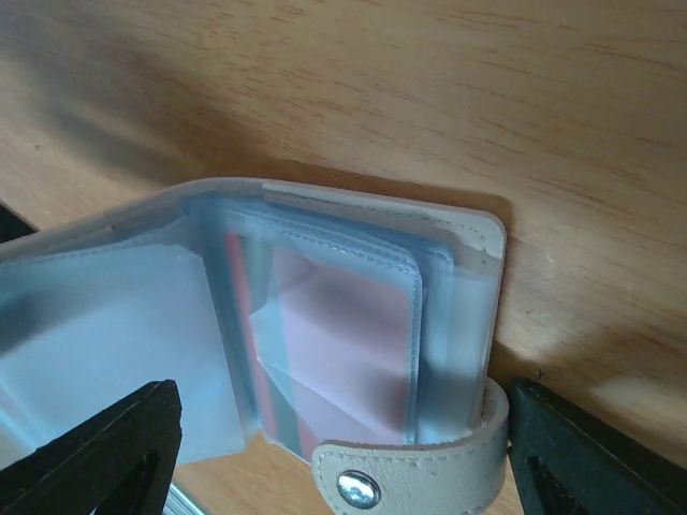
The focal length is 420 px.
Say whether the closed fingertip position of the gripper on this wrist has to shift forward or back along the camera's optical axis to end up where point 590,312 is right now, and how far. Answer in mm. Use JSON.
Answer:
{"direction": "back", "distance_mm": 17}

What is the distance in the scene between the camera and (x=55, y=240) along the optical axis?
9.8cm

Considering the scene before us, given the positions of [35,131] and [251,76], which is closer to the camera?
[251,76]

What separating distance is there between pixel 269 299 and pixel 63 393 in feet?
0.193

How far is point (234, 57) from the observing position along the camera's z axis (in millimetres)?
102

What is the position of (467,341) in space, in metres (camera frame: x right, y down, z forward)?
(0.026, 0.018, 0.088)

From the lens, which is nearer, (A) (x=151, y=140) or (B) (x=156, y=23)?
(B) (x=156, y=23)

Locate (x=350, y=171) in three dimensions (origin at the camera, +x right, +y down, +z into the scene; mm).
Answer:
(2, -19, 96)

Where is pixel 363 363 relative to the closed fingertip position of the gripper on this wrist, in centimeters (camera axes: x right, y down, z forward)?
(0.5, -0.7, 0.9)

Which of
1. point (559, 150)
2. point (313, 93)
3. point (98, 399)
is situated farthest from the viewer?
point (98, 399)

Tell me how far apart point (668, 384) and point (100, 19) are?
0.169 metres

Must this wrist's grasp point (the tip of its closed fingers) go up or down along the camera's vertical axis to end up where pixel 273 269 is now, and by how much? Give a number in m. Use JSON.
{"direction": "up", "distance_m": 0.030}

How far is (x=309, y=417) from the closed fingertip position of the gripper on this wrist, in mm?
39

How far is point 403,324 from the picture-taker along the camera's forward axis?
93 millimetres

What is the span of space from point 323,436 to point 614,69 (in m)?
0.116

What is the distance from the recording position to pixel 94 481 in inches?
2.54

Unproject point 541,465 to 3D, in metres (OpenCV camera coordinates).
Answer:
(0.039, 0.041, 0.081)

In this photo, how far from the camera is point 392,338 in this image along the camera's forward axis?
0.317 feet

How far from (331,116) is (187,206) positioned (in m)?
0.045

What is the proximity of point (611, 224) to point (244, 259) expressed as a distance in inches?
3.35

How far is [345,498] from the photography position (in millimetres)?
90

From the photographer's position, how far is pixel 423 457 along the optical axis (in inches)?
3.15

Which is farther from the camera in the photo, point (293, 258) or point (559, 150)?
point (293, 258)

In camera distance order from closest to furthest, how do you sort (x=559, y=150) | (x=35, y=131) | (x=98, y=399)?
(x=559, y=150)
(x=98, y=399)
(x=35, y=131)

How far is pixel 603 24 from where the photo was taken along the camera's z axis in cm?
6.1

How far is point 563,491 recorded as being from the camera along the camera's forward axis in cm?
7.8
